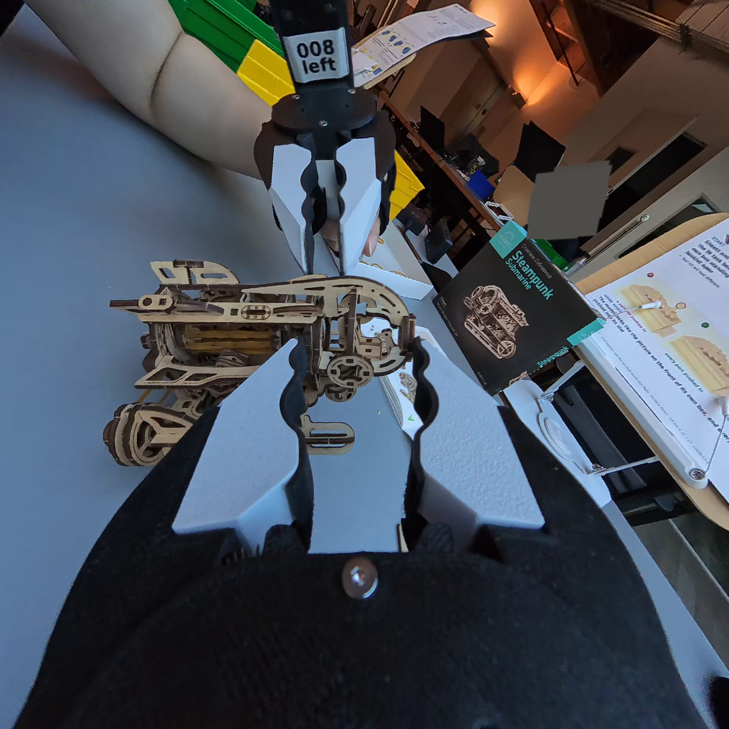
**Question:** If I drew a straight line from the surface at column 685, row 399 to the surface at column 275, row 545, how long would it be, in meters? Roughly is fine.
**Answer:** The surface at column 685, row 399 and the surface at column 275, row 545 sit about 0.48 m from each other.

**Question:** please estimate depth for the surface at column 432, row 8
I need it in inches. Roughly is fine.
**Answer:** The camera is separated from the surface at column 432, row 8 by 163 in.

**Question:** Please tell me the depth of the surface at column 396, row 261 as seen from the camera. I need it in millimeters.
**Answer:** The distance from the camera to the surface at column 396, row 261 is 558 mm.

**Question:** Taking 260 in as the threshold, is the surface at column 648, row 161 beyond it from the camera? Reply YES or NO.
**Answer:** NO

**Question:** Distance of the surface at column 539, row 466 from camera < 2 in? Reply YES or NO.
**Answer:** NO

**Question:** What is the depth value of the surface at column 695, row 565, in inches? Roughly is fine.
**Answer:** In camera coordinates, the surface at column 695, row 565 has a depth of 105 in.

